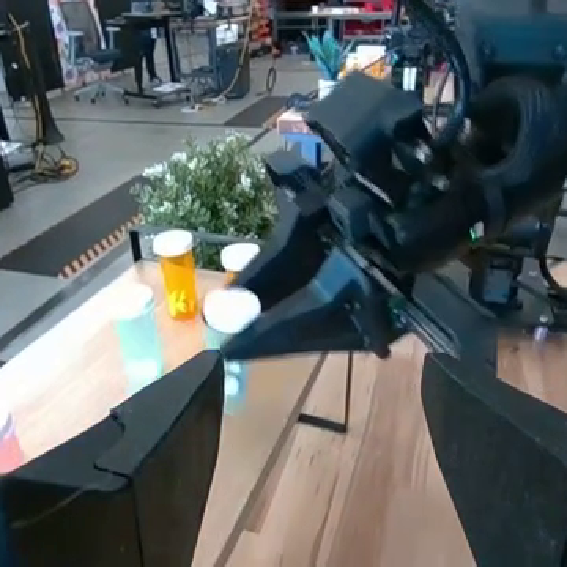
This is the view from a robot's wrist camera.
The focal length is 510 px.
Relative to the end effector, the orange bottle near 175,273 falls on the left.
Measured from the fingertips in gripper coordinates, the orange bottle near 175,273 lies 3.5 inches left, 2.3 inches down and 9.7 inches forward.
